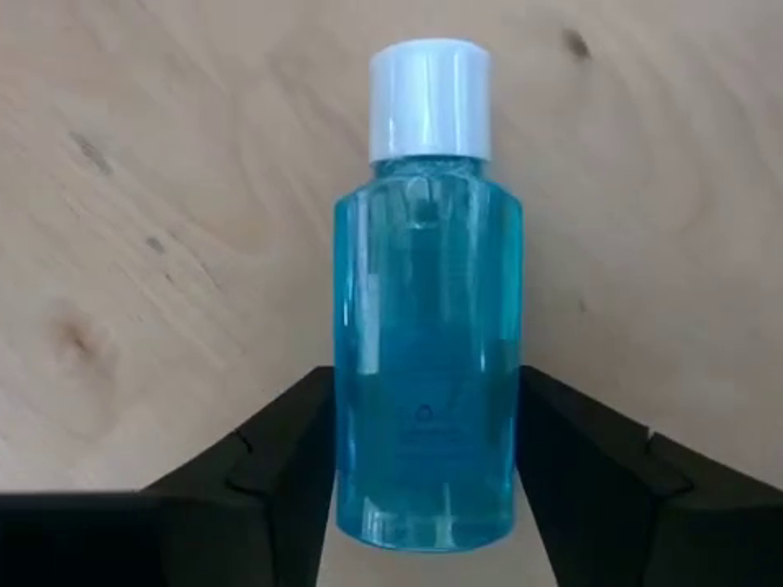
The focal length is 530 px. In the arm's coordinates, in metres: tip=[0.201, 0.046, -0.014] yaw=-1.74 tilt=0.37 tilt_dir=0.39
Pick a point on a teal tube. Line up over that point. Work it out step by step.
Teal tube: pixel (424, 359)
Going straight down, the gripper lands at: (422, 384)
Error right in the image: about 0.003 m
Error up in the image: about 0.009 m
Image right, in the arm's axes = (cos(yaw), sin(yaw)) = (cos(-1.74), sin(-1.74)) = (-0.168, -0.986)
Image up, in the arm's axes = (-sin(yaw), cos(yaw)) = (0.986, -0.168)
Move = error right * image right + error up * image up = 0.003 * (-0.168, -0.986) + 0.009 * (0.986, -0.168) = (0.008, -0.004) m
Goal = tip + move = (0.201, 0.046) + (0.008, -0.004) = (0.209, 0.042) m
Distance to move = sqrt(0.008^2 + (-0.004)^2) = 0.009 m
Lined up before moving (within 0.02 m)? 0.009 < 0.02, so yes
